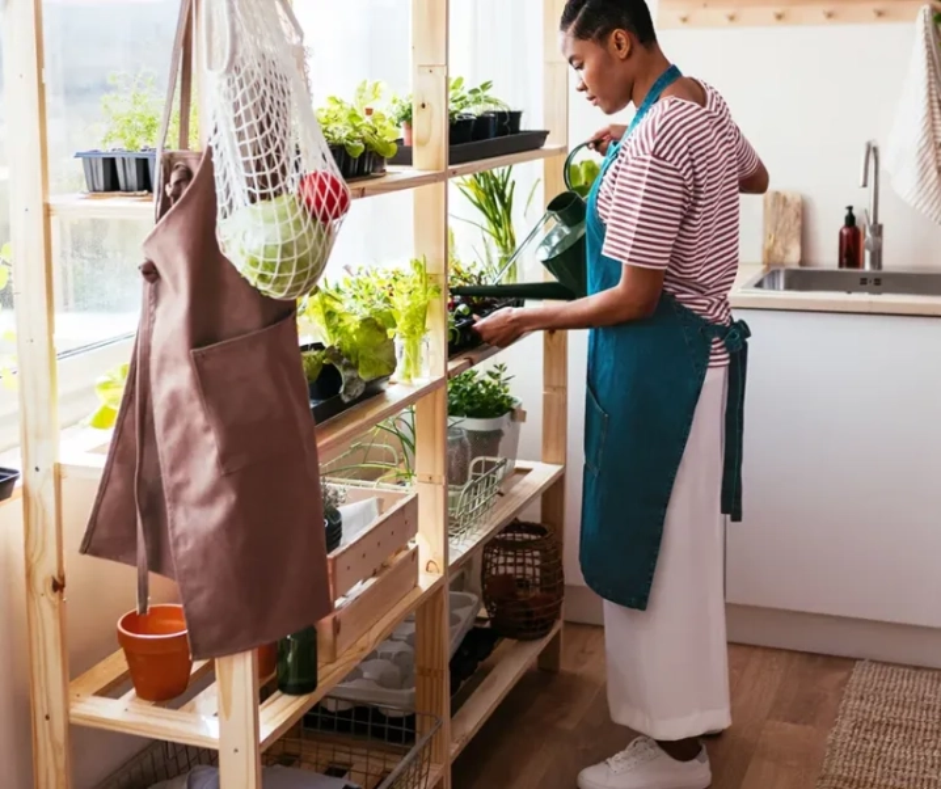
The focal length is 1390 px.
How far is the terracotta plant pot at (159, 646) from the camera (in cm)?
202.0
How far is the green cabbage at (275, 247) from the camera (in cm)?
165.2
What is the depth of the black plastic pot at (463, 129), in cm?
259.4
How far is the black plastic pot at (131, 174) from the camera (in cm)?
190.7
